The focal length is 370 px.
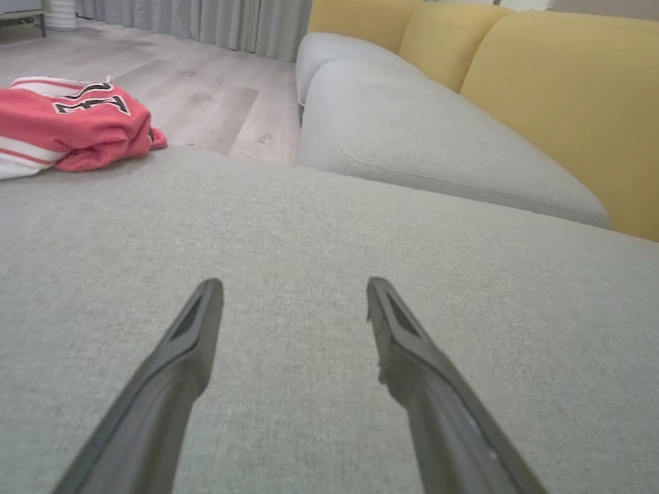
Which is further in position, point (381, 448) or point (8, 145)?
point (8, 145)

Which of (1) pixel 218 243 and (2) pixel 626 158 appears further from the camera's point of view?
(2) pixel 626 158

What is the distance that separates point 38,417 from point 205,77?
245.2 centimetres

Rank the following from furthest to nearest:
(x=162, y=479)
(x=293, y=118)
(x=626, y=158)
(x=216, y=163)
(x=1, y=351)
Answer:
(x=293, y=118), (x=626, y=158), (x=216, y=163), (x=1, y=351), (x=162, y=479)

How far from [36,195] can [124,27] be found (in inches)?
149.88

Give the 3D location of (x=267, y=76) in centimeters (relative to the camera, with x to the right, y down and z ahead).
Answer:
(-45.1, -124.5, 266.3)

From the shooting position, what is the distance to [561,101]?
1.008 meters

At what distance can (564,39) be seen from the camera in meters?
1.062

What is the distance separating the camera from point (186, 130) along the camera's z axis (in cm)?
144.2

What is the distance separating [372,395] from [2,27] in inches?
135.46

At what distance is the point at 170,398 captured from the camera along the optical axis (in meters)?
0.067

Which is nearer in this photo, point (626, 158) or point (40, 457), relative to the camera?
point (40, 457)

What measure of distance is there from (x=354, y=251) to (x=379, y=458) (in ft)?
0.513

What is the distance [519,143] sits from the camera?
35.67 inches

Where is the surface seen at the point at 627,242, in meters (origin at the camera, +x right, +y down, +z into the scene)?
(0.368, -0.005, 0.477)

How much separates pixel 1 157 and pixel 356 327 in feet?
1.039

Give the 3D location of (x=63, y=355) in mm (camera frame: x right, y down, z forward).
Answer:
(-132, 54, 165)

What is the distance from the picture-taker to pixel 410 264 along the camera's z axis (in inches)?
11.61

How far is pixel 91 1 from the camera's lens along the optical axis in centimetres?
306.1

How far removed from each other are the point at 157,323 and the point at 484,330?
0.207 m

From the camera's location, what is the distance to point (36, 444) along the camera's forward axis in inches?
5.29

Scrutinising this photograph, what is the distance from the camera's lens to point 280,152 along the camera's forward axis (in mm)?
1476

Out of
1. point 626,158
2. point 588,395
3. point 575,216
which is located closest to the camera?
point 588,395
